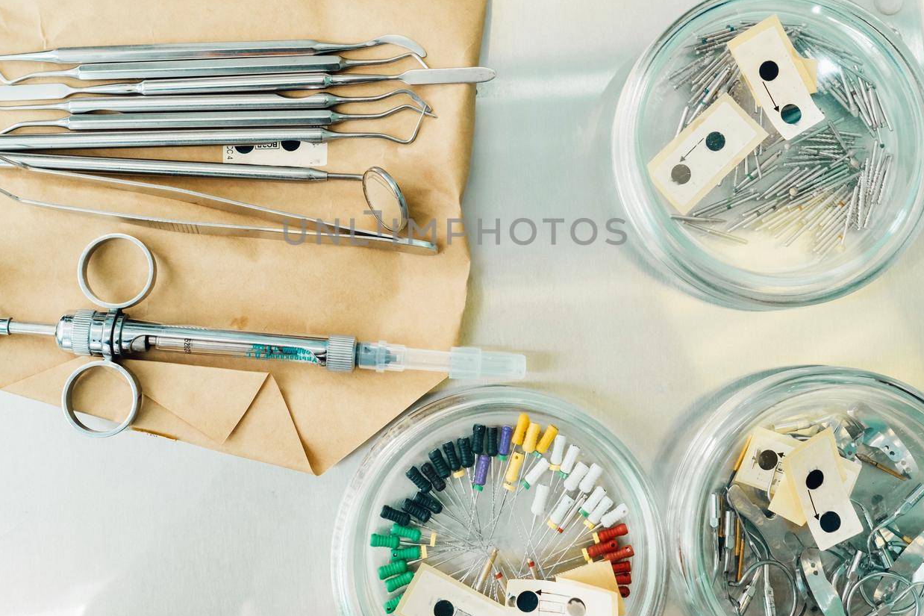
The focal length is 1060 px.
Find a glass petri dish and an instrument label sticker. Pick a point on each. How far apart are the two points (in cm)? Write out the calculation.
Glass petri dish: at (776, 218), depth ≈ 35.1 cm
Instrument label sticker: at (822, 490), depth ≈ 33.4 cm
Offset across the image ≈ 8.7 cm
Depth offset = 35.1 - 33.4 = 1.7 cm
Total distance = √(offset across the image² + depth offset²) = √(8.7² + 1.7²) = 8.9 cm
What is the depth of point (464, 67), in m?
0.35
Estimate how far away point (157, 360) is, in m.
0.35
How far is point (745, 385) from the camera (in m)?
0.34
